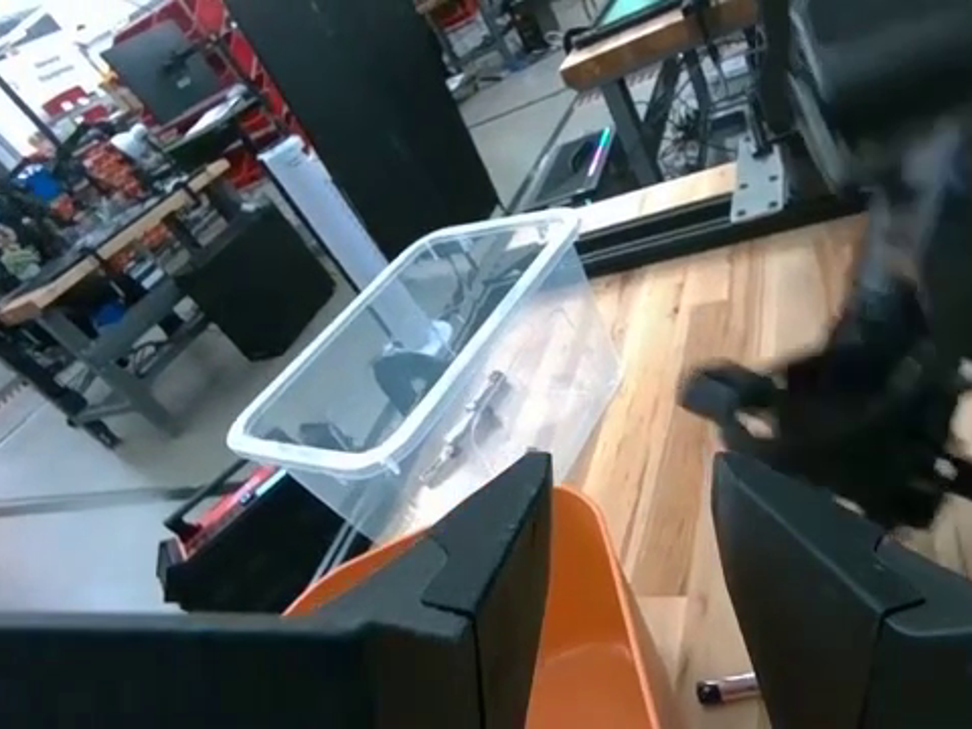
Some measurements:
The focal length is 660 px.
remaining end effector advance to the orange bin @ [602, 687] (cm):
18.3
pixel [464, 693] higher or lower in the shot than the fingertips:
lower
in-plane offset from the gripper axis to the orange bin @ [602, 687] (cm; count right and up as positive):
[0.1, -23.2]
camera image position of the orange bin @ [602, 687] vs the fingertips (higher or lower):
lower
